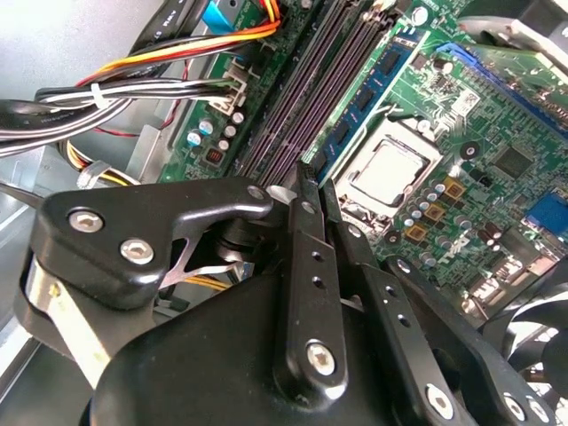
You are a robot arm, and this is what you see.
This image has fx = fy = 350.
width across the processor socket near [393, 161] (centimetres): 5.4
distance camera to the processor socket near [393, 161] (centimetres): 21.0
